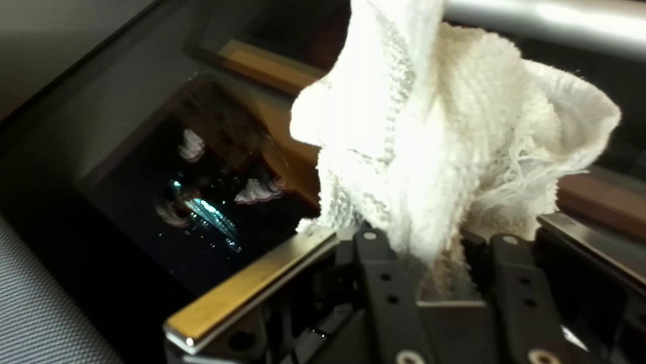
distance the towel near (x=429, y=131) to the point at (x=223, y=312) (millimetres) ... 81
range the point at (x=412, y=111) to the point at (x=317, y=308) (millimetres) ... 71
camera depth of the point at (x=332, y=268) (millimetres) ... 119
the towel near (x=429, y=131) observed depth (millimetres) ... 119
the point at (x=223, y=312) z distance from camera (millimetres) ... 89
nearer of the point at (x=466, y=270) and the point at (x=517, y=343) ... point at (x=517, y=343)
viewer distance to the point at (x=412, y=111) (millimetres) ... 121
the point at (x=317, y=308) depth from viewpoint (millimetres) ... 120
